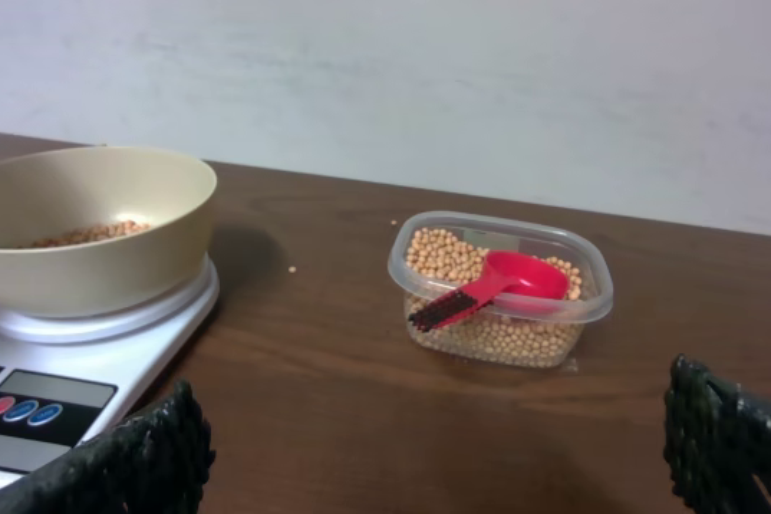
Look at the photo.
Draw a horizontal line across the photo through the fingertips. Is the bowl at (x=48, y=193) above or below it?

above

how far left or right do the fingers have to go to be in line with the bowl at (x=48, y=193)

left by 29.0 cm

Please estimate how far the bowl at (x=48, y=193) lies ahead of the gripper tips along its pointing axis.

approx. 26.8 cm

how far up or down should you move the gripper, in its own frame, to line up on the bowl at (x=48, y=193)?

down by 3.4 cm

